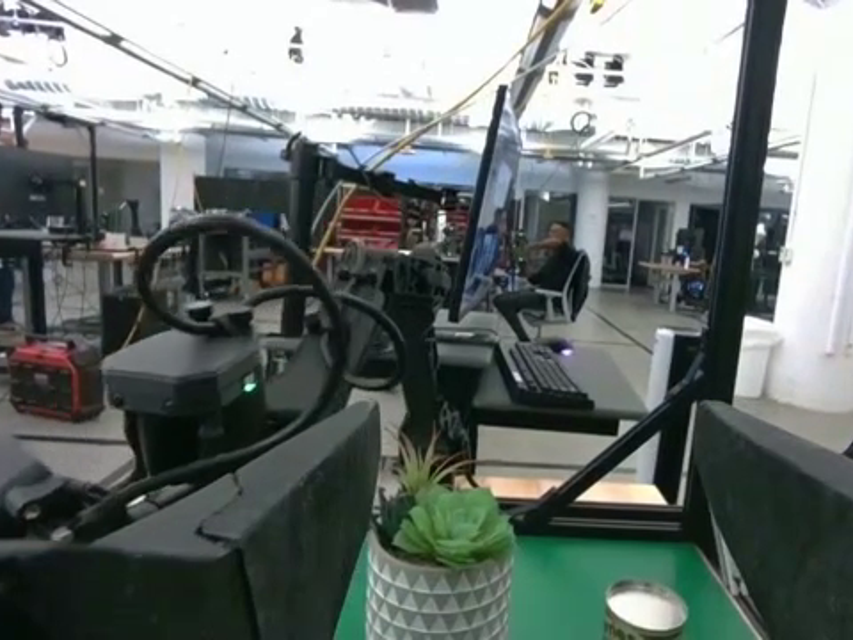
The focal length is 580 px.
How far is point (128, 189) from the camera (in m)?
5.036
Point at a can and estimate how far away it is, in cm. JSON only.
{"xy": [647, 610], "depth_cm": 46.7}
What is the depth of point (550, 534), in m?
0.778
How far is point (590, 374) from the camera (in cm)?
140.0
